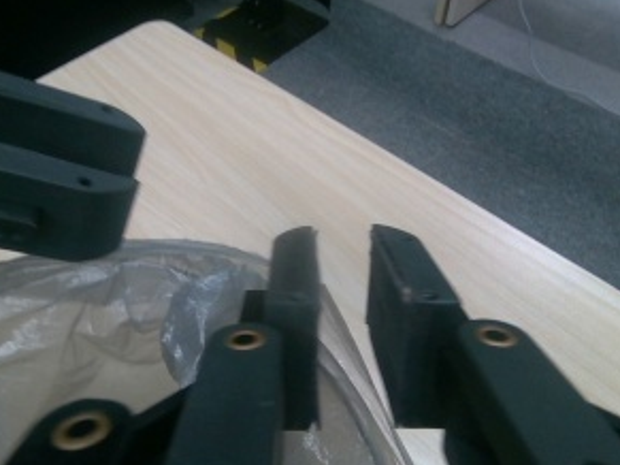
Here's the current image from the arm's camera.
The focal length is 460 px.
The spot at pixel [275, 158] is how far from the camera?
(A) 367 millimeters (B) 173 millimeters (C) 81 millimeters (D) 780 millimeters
(A) 367 millimeters
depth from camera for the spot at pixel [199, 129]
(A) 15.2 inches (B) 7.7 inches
(A) 15.2 inches
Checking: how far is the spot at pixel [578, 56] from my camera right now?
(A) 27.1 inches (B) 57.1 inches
(B) 57.1 inches
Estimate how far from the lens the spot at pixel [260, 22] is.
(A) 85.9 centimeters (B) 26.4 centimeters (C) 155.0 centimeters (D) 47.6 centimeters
(C) 155.0 centimeters
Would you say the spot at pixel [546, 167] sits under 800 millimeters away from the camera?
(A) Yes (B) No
(B) No
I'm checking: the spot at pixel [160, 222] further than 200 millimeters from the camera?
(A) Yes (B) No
(A) Yes
